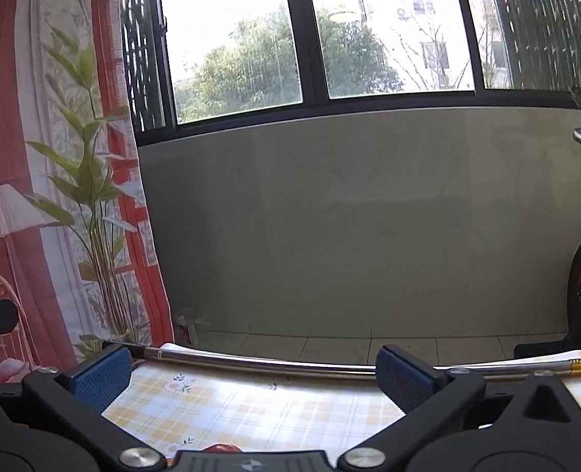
What depth would a depth sensor at the camera report for point 555,362, in centimetres? No need to be exact. Reply in plain English.
Roughly 53 cm from the viewpoint.

Depth reading at point 386,259, in centimetres? No need to be exact. Reply in plain English.
Looks like 159 cm.

For this image, determine the depth of the checked tablecloth at 280,413. Answer in centimetres. No need to be exact. Reply in plain English.
The depth is 57 cm.

Of point 269,421 and point 285,350, which has the smaller depth? Reply in plain English.
That's point 269,421.

Which one is less deep in the scene, point 194,397 or point 539,58? Reply in plain English.
Point 194,397, by the look of it.

